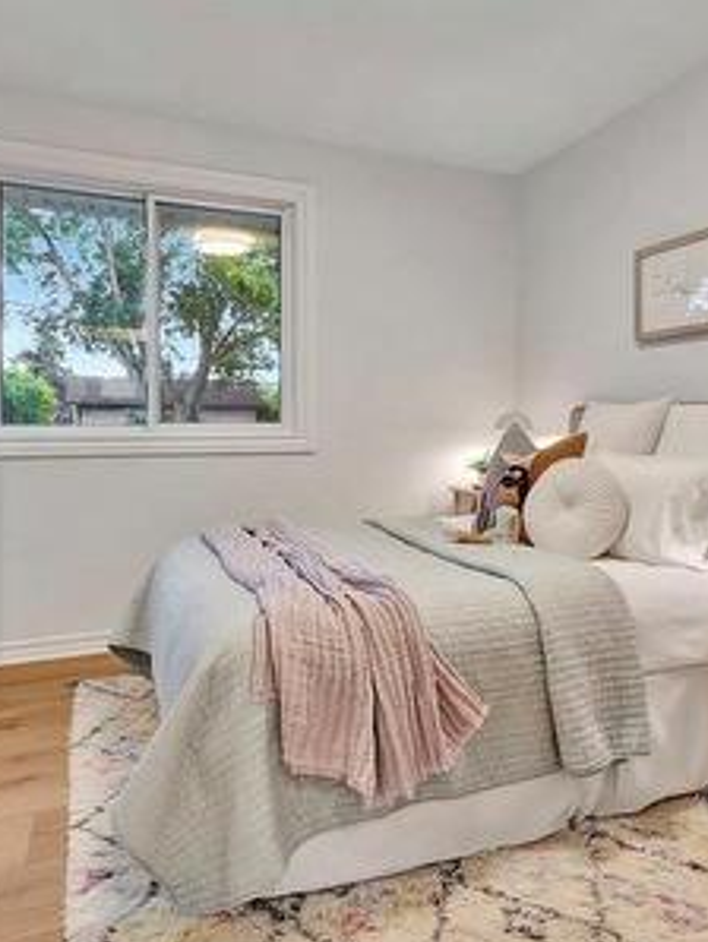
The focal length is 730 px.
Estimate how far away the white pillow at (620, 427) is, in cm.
299.4
